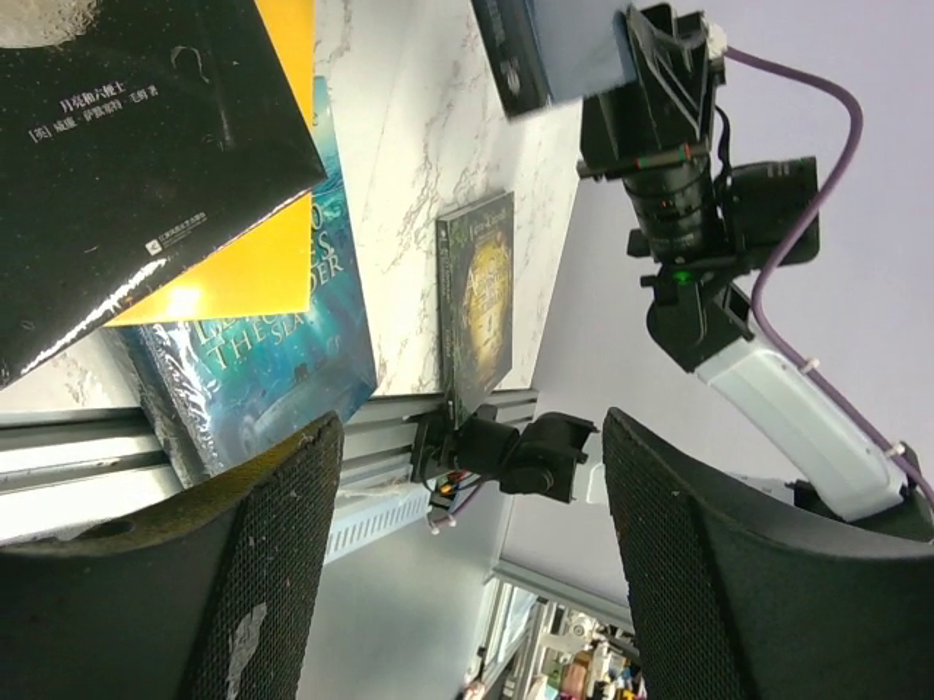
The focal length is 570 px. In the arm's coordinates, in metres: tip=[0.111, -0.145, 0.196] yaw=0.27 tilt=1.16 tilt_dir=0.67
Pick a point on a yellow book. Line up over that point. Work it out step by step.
Yellow book: pixel (260, 276)
Where the gripper would land: (24, 297)
Error right in the picture: about 0.068 m
Error up in the picture: about -0.006 m (measured in the arm's xy plane; from this camera angle, the point appears above the landing spot)
Picture right, in the arm's axes = (cos(yaw), sin(yaw)) = (cos(0.27), sin(0.27)) = (0.964, 0.267)
Picture up, in the arm's axes = (-sin(yaw), cos(yaw)) = (-0.267, 0.964)
Move = error right * picture right + error up * picture up = 0.068 * (0.964, 0.267) + (-0.006) * (-0.267, 0.964) = (0.067, 0.012) m
New position = tip + move = (0.111, -0.145) + (0.067, 0.012) = (0.178, -0.133) m
Length of the move = sqrt(0.067^2 + 0.012^2) = 0.068 m
Lined up before the move (within 0.02 m)? 0.068 >= 0.02, so no
